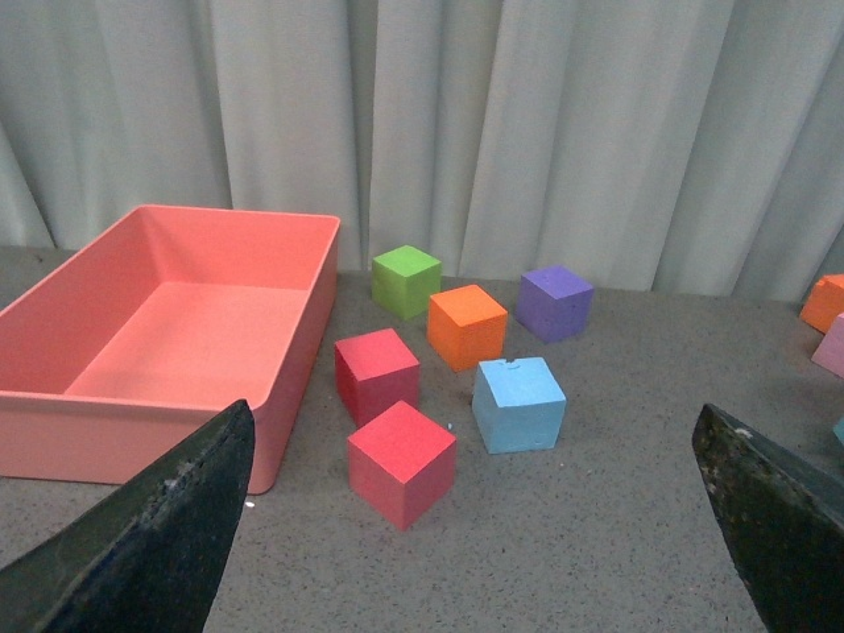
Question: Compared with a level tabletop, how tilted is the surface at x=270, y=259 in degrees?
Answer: 89 deg.

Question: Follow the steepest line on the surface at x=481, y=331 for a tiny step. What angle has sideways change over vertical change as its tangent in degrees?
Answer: 1 deg.

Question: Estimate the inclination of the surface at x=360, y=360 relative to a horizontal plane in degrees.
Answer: 2 deg.

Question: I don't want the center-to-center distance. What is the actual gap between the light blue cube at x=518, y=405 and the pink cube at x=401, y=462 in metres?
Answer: 0.052 m.

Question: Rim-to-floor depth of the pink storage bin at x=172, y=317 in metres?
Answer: 0.099 m.

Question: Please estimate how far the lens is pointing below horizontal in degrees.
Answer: 33 deg.

